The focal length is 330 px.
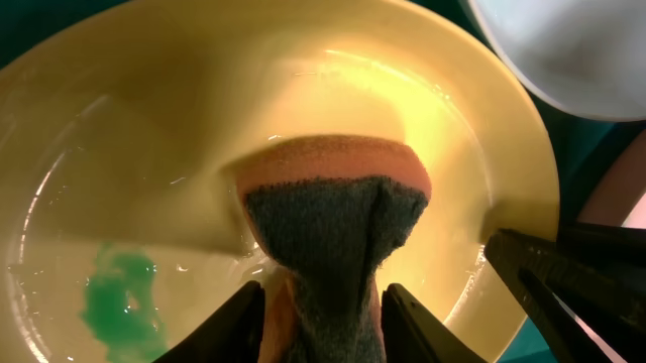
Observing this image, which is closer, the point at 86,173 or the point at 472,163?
the point at 86,173

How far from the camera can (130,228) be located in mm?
95

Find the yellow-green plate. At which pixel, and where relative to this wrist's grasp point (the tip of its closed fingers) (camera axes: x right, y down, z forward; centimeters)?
[182,131], offset (-3.8, -4.8, -0.6)

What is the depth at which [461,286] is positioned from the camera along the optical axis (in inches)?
5.52

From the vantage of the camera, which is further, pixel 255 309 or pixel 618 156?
pixel 618 156

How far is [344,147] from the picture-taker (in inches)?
3.52

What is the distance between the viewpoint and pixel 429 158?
11.1 cm

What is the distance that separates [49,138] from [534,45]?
0.139 meters

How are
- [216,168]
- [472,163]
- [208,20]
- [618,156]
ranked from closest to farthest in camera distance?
[208,20] → [216,168] → [472,163] → [618,156]

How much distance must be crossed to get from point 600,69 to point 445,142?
5.8 cm

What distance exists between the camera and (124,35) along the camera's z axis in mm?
68

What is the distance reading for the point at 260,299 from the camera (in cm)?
9.2

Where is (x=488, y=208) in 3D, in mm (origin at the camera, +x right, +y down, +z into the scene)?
(63, 10, 126)

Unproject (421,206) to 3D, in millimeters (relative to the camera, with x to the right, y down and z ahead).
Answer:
(24, 6, 82)

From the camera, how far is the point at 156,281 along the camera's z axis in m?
0.104

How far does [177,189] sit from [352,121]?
0.055 m

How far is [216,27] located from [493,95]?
76 millimetres

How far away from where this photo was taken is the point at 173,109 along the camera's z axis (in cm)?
8.6
